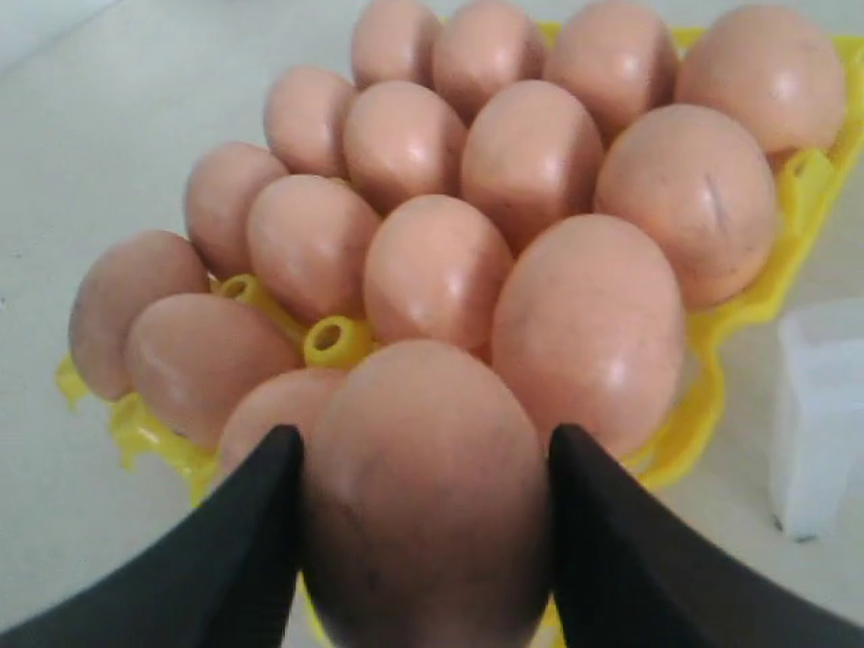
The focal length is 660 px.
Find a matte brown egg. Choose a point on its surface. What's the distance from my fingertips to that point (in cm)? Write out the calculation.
Where the fingertips would meet: at (426, 473), depth ≈ 12.0 cm
Matte brown egg: at (199, 350), depth ≈ 18.1 cm
Ahead = object depth - fingertip depth = 18.1 - 12.0 = 6.1 cm
Right of the fingertips ≈ -6.2 cm
Down from the fingertips ≈ -1.7 cm
Straight-line distance = sqrt(ahead^2 + right^2 + down^2) = sqrt(6.1^2 + (-6.2)^2 + (-1.7)^2) = 8.9 cm
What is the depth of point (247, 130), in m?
0.40
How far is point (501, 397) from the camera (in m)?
0.10
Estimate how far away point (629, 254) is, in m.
0.14
